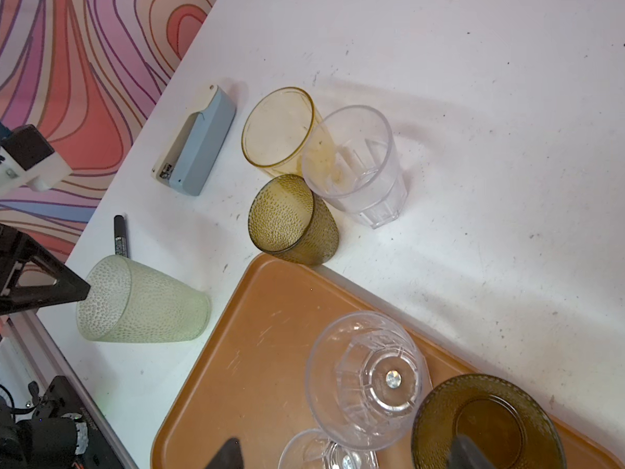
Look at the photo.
**left or right of the jaws: the tray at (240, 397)**
left

**fingertips to the tray, forward component along the gripper's axis only?**
8.1in

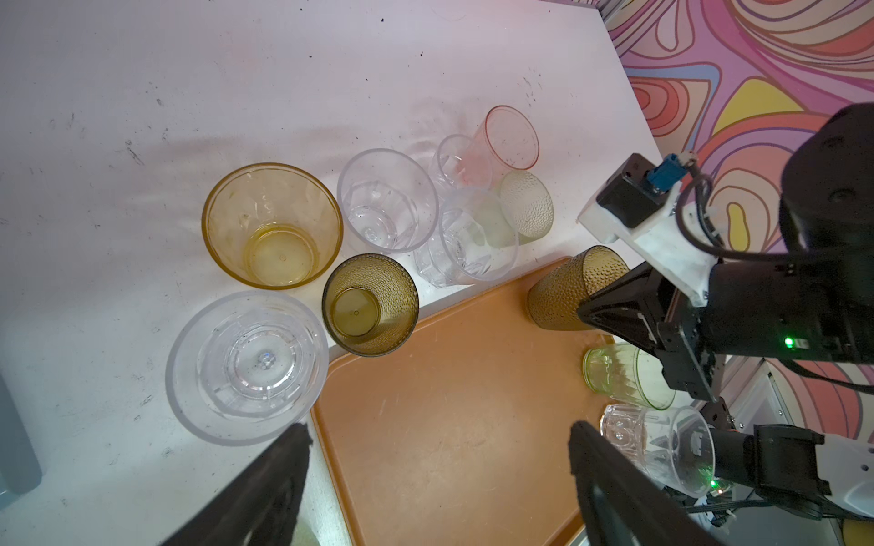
**fingertips to the tray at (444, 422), forward component along the gripper's axis only?**
5.9in

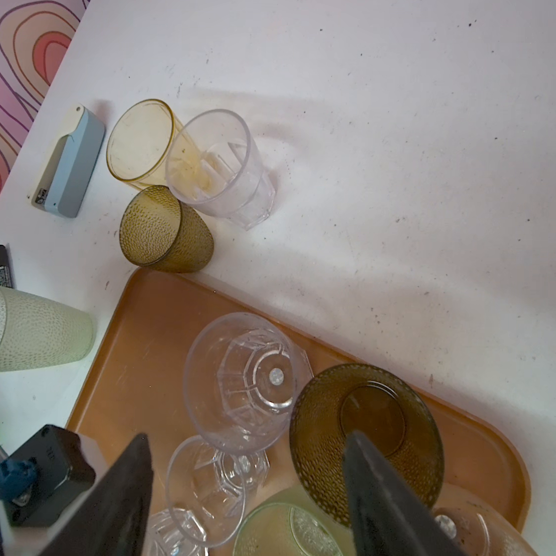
**fingertips to the tray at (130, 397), forward component along the gripper's axis only?**
7.9in

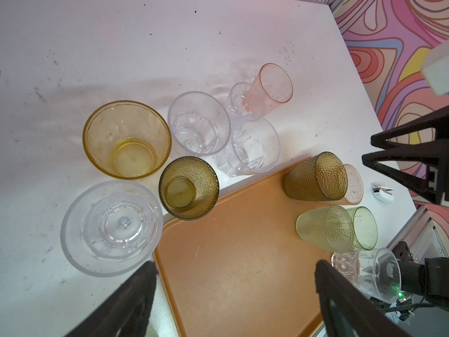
**fingertips to the tray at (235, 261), forward component along the gripper's axis only?**
5.9in

